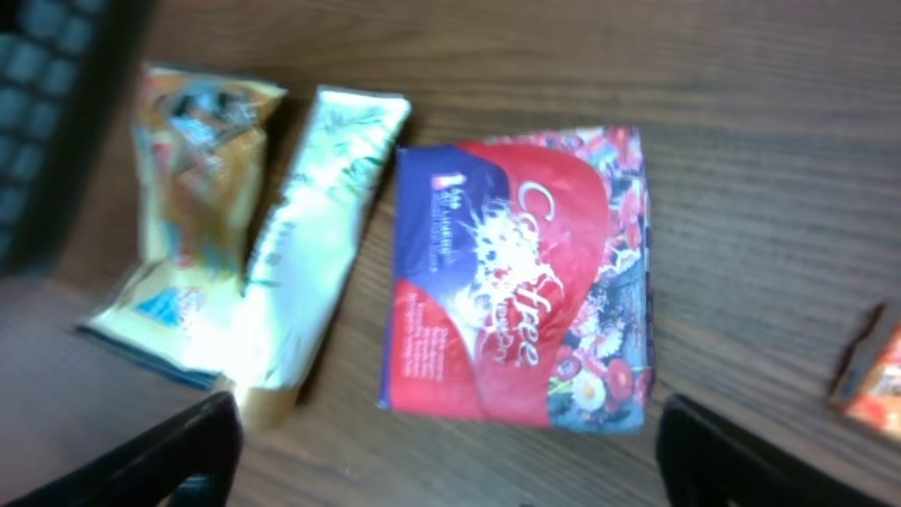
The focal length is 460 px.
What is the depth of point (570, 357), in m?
0.187
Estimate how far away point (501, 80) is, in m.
0.280
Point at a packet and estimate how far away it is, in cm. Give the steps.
Location: (517, 347)
Edge pixels: (514, 423), (535, 133)
Size in pixels = √((535 - 514)² + (423 - 133)²) = 291 px
Real size ≈ 12.9 cm
Depth = focal length × real size / size in pixels = 460 × 12.9 / 291 = 20.4 cm
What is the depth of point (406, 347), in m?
0.215
